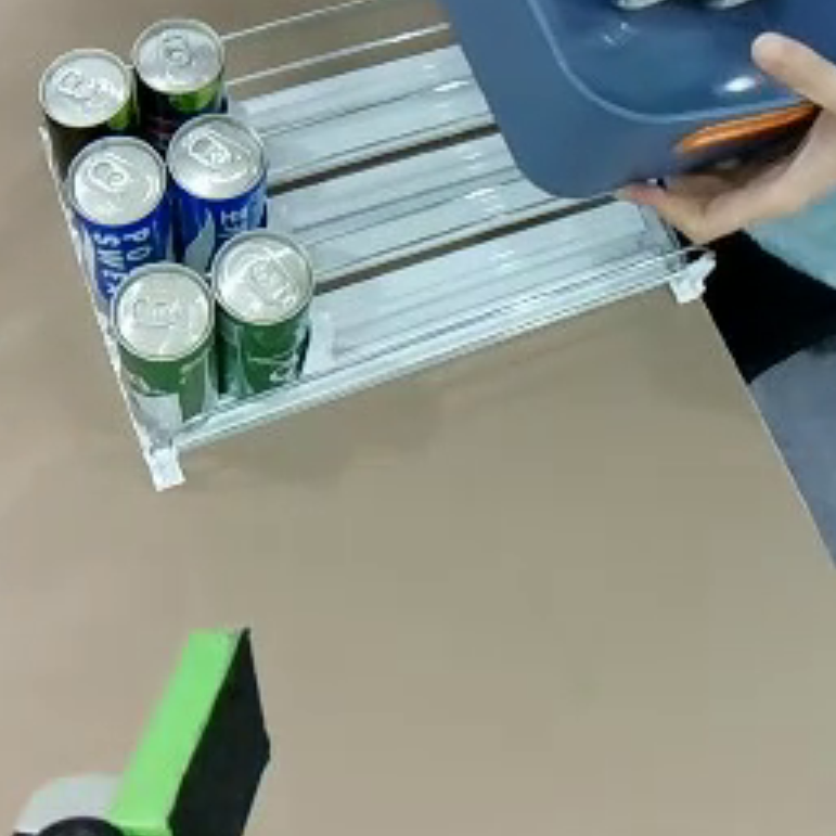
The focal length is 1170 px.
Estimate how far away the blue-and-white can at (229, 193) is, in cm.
61.2
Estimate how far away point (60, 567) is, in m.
0.627
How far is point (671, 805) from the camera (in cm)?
66.2
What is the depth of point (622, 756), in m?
0.665
